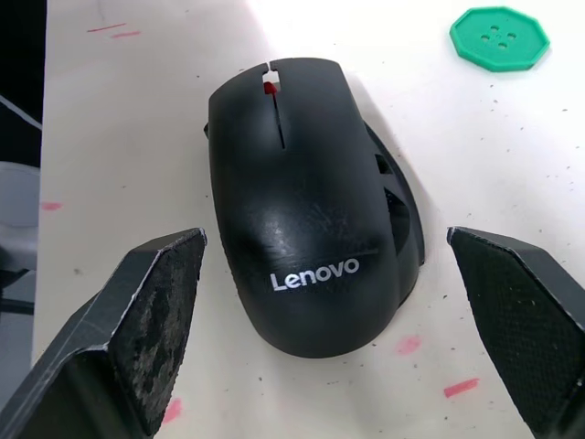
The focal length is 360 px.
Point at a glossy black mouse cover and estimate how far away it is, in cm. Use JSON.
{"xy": [320, 221], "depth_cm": 10.9}
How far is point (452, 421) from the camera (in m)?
0.11
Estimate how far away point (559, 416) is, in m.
0.06
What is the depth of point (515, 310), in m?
0.07
